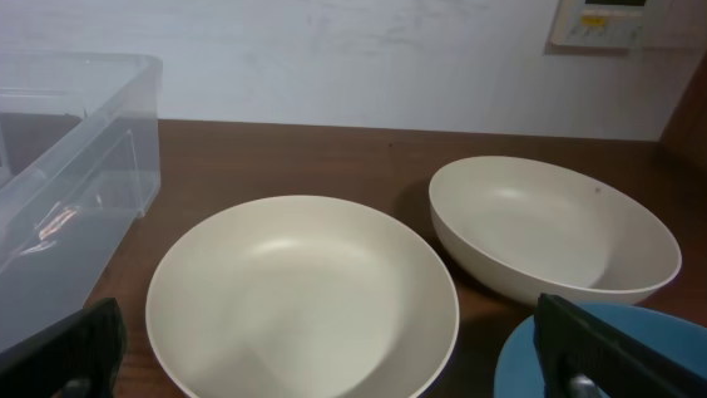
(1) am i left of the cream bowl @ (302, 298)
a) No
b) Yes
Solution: a)
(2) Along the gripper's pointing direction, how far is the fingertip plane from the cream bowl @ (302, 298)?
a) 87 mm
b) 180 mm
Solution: b)
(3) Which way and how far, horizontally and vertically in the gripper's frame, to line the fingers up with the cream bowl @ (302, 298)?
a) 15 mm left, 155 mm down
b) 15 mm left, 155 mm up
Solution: a)
